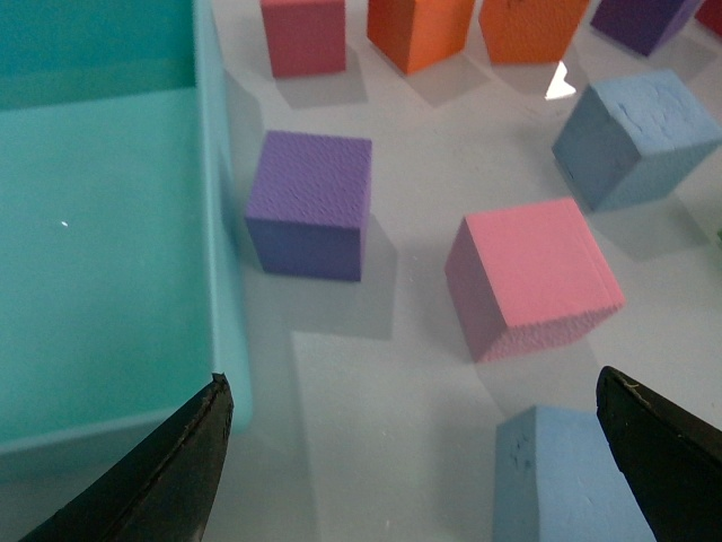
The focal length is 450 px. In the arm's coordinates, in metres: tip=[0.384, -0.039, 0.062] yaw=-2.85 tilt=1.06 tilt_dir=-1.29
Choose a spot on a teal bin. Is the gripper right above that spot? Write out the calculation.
Teal bin: pixel (121, 304)
Where the gripper would land: (365, 467)
Gap right in the picture ~ -0.145 m
Gap up in the picture ~ 0.085 m
Picture right, in the arm's axes = (cos(yaw), sin(yaw)) = (cos(-2.85), sin(-2.85)) = (-0.958, -0.287)
Picture up, in the arm's axes = (-sin(yaw), cos(yaw)) = (0.287, -0.958)
Move = gap right * picture right + gap up * picture up = -0.145 * (-0.958, -0.287) + 0.085 * (0.287, -0.958) = (0.163, -0.040) m
Target = tip + move = (0.384, -0.039) + (0.163, -0.040) = (0.547, -0.079) m
Length of the move = sqrt(0.163**2 + (-0.040)**2) = 0.168 m
Lined up (within 0.02 m)? 0.168 >= 0.02, so no
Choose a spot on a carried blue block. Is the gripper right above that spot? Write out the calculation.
Carried blue block: pixel (637, 132)
Where the gripper would land: (365, 467)
Gap right in the picture ~ 0.152 m
Gap up in the picture ~ 0.170 m
Picture right, in the arm's axes = (cos(yaw), sin(yaw)) = (cos(-2.85), sin(-2.85)) = (-0.958, -0.287)
Picture up, in the arm's axes = (-sin(yaw), cos(yaw)) = (0.287, -0.958)
Move = gap right * picture right + gap up * picture up = 0.152 * (-0.958, -0.287) + 0.170 * (0.287, -0.958) = (-0.097, -0.206) m
Target = tip + move = (0.384, -0.039) + (-0.097, -0.206) = (0.287, -0.245) m
Length of the move = sqrt((-0.097)**2 + (-0.206)**2) = 0.228 m
Lined up (within 0.02 m)? 0.228 >= 0.02, so no
